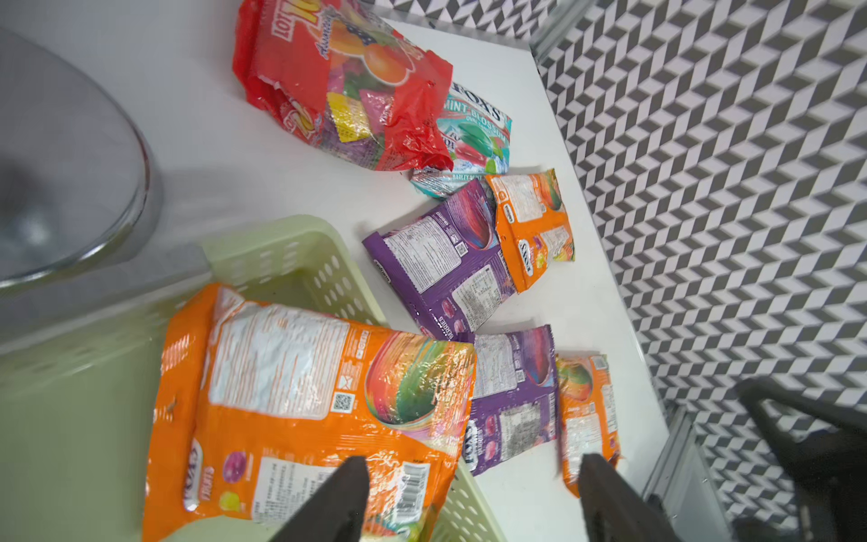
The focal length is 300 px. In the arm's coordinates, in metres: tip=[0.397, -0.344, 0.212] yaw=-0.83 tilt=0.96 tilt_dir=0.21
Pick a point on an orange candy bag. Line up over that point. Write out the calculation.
Orange candy bag: pixel (305, 399)
Spot straight below the gripper: (346, 430)
Gap right in the image ≈ -0.025 m
Gap up in the image ≈ 0.017 m
Image right, in the arm's axes = (cos(yaw), sin(yaw)) = (cos(-0.83), sin(-0.83)) = (0.675, -0.738)
Image up, in the arm's axes = (-sin(yaw), cos(yaw)) = (0.738, 0.675)
Move = gap right · image right + gap up · image up = -0.025 · (0.675, -0.738) + 0.017 · (0.738, 0.675) = (-0.004, 0.030) m
Goal = tip + move = (0.397, -0.344) + (-0.004, 0.030) = (0.393, -0.314) m
Length of the move = √((-0.004)² + 0.030²) = 0.030 m
Lined up already (within 0.02 m)? 0.030 ≥ 0.02, so no
